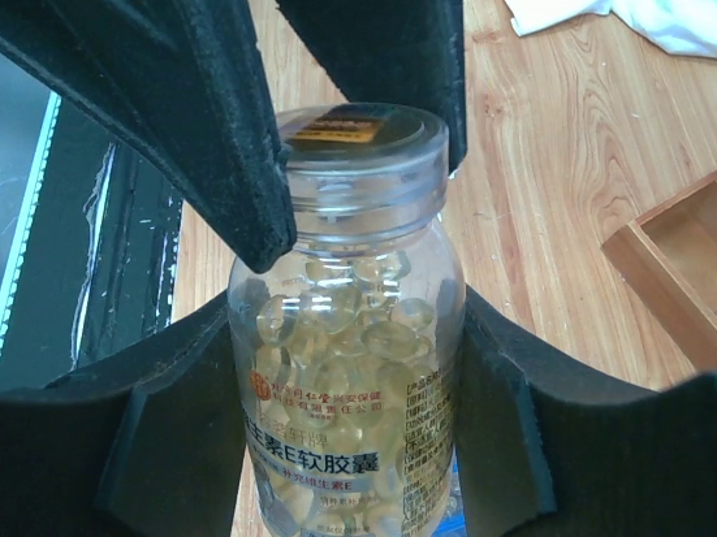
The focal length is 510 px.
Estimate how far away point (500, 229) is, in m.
0.42
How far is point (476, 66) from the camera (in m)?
0.49
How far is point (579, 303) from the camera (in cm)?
39.2
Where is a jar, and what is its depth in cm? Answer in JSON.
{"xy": [346, 334], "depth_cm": 9.2}
